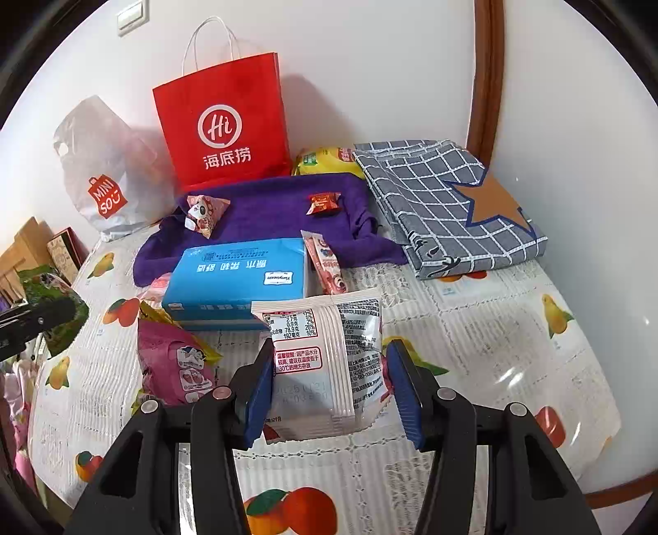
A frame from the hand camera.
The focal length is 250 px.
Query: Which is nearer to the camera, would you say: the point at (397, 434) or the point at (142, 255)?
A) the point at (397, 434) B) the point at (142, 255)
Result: A)
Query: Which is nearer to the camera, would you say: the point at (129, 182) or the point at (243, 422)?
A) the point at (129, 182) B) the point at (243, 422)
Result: B)
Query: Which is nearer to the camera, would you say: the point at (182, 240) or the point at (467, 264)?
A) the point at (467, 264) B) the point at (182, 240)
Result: A)
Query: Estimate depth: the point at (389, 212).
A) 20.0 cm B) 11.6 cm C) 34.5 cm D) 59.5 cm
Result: C)
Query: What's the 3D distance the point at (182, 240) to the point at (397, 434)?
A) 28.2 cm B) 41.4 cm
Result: B)
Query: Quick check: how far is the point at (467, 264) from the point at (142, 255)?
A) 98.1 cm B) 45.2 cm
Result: B)
